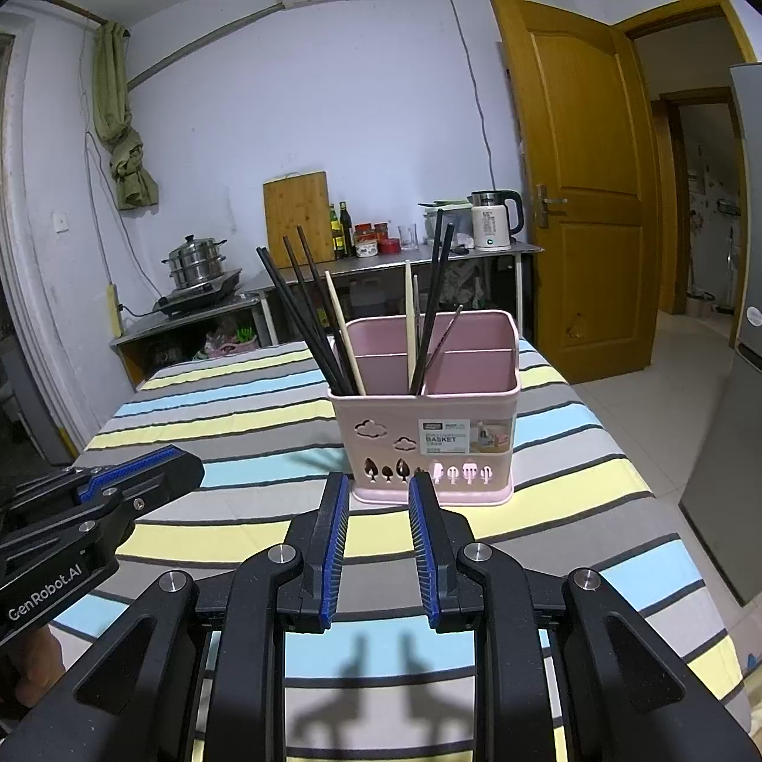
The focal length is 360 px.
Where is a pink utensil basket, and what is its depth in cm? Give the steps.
Position in the image: (454, 432)
Edge pixels: (333, 406), (516, 408)
Span in pixels = sqrt((516 - 333)^2 + (408 - 406)^2) = 183 px
Real span ≈ 13.6 cm
Depth = focal length * real span / span in pixels = 360 * 13.6 / 183 = 26.8 cm
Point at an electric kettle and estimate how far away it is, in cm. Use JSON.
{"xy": [493, 234], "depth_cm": 121.0}
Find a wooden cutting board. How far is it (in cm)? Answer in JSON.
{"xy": [298, 199], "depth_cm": 147.5}
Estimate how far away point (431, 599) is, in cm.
6.9
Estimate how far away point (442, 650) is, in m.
0.185
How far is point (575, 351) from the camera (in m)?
1.575
